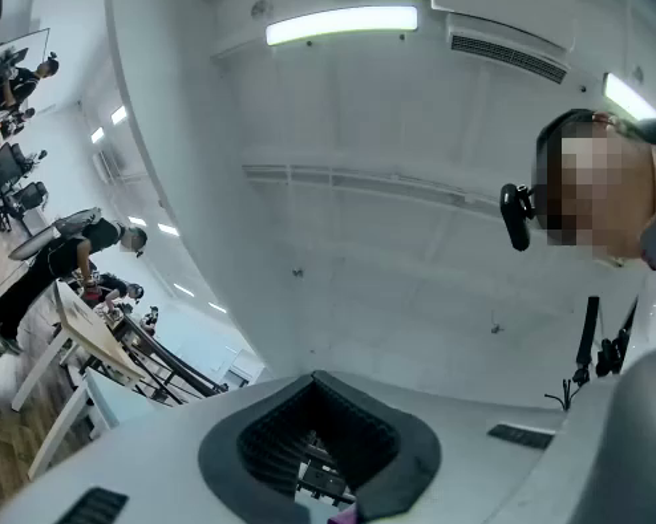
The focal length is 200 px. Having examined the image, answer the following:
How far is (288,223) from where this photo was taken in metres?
3.400

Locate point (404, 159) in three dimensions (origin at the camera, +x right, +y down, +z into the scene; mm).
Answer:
(835, -1113, 2000)

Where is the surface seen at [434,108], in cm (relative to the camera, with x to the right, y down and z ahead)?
(106.2, -151.6, 158.6)

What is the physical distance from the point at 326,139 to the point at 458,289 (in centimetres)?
281.0

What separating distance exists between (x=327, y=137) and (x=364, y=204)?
98.6 centimetres

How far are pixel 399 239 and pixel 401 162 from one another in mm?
1100

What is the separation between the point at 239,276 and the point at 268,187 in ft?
5.248

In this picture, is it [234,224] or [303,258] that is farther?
[303,258]

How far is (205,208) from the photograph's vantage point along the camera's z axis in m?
2.362

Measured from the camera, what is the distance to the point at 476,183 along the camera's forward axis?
1.831m

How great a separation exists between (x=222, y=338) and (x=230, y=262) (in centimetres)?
443.0

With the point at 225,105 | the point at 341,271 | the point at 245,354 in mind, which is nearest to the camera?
the point at 225,105

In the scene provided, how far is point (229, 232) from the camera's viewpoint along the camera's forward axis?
2.854 meters

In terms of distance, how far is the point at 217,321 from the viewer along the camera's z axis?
6.344m

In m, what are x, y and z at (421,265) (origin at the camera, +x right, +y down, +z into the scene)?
(1.399, 0.053, 2.863)

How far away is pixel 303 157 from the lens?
2381mm

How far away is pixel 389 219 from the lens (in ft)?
8.655

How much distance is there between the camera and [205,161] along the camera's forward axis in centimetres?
214.5

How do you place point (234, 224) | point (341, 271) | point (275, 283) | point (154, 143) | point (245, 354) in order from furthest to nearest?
1. point (245, 354)
2. point (275, 283)
3. point (341, 271)
4. point (234, 224)
5. point (154, 143)

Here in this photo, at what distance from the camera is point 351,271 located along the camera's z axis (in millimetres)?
3482

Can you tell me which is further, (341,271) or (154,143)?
(341,271)

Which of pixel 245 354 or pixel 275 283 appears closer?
pixel 275 283

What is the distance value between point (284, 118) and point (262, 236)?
2.036m
